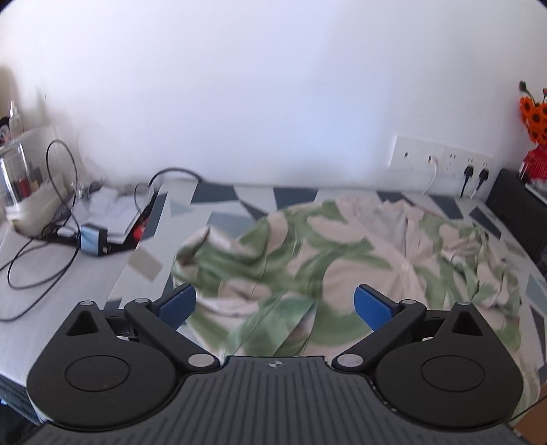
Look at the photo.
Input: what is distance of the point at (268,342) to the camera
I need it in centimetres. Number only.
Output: 29.6
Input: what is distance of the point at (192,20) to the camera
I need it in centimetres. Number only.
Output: 38.6
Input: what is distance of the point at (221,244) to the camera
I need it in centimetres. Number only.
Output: 39.8
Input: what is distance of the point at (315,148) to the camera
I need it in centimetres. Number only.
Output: 58.0
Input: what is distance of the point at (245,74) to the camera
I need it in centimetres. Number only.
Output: 47.3
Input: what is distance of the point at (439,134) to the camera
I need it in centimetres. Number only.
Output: 54.2
